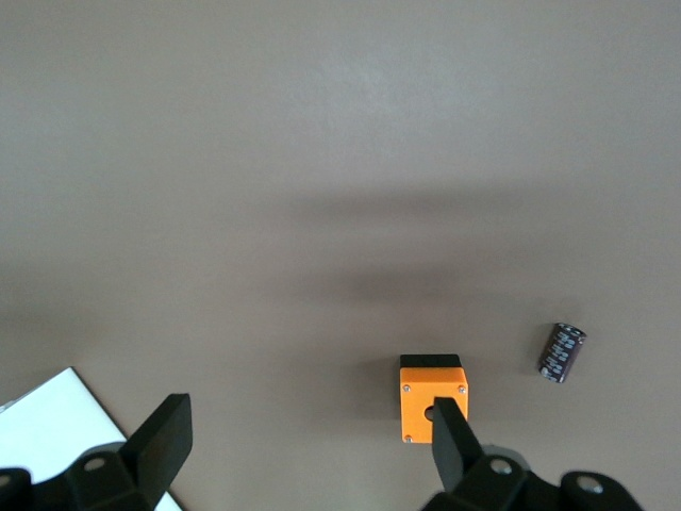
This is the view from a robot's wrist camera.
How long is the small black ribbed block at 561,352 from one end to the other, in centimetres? About 6.6 centimetres
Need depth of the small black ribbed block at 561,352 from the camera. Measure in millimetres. About 454 millimetres
